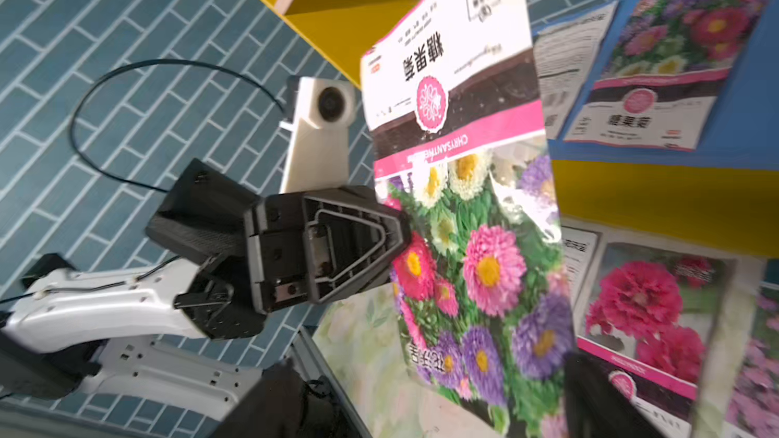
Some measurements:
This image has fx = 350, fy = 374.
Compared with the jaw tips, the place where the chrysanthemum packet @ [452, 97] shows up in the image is higher.
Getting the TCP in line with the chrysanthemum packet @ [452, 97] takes 1.2 cm right and 4.7 cm up.
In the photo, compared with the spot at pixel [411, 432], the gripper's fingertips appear higher.
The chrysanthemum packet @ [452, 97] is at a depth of 15.0 cm.
